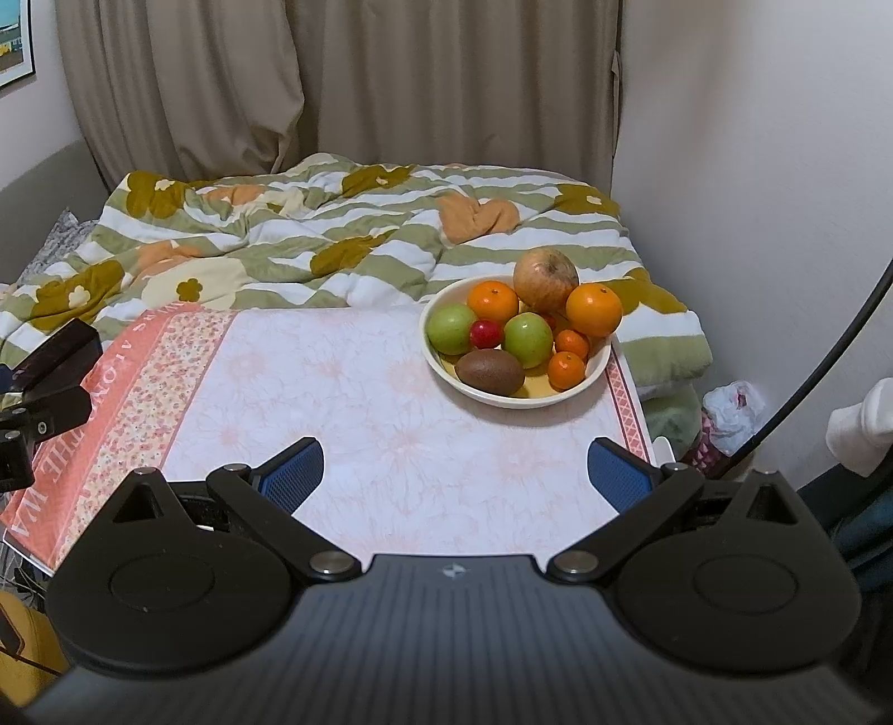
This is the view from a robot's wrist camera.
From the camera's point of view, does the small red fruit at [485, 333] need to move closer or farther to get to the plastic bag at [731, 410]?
farther

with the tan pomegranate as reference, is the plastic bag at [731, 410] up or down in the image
down

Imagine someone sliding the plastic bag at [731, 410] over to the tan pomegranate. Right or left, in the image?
left

